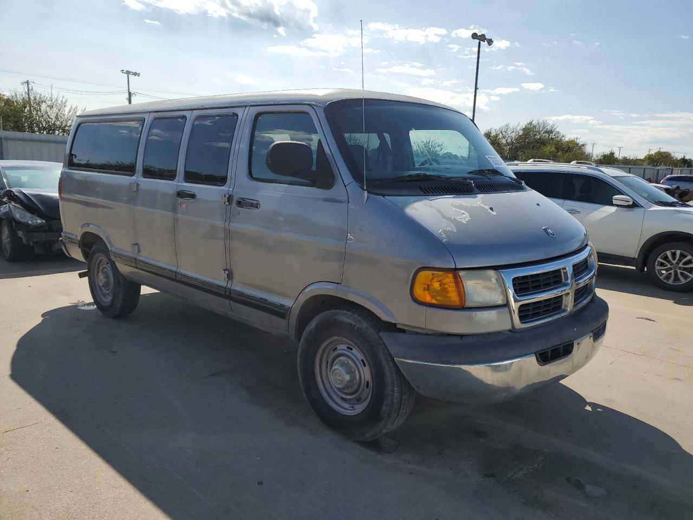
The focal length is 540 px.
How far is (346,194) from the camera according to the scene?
11.0ft

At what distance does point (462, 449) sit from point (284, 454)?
112cm

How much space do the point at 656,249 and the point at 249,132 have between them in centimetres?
687

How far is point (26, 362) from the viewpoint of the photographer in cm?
470

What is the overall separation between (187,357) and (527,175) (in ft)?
22.5

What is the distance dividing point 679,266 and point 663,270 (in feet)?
0.74

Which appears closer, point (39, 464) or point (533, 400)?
point (39, 464)

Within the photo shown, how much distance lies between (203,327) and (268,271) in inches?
87.3

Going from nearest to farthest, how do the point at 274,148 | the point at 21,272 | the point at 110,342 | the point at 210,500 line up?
the point at 210,500
the point at 274,148
the point at 110,342
the point at 21,272

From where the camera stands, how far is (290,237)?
366 centimetres

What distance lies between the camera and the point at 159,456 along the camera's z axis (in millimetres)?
3258

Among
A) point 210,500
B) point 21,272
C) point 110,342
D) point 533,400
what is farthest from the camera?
point 21,272

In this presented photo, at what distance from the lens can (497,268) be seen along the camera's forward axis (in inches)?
119

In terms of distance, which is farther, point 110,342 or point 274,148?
point 110,342

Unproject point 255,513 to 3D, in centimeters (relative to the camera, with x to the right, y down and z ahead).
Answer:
(-46, 129, 276)

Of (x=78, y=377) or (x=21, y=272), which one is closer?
(x=78, y=377)

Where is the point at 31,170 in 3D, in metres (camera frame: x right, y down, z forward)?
(-5.88, -1.66, 10.12)

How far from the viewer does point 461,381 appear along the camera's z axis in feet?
9.55

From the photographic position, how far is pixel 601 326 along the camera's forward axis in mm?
3625

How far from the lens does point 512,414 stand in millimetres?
3930

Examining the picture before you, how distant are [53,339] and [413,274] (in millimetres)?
4037

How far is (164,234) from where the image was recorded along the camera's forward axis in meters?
4.83

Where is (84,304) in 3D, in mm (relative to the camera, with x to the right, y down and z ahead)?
(-3225, 542, 6664)
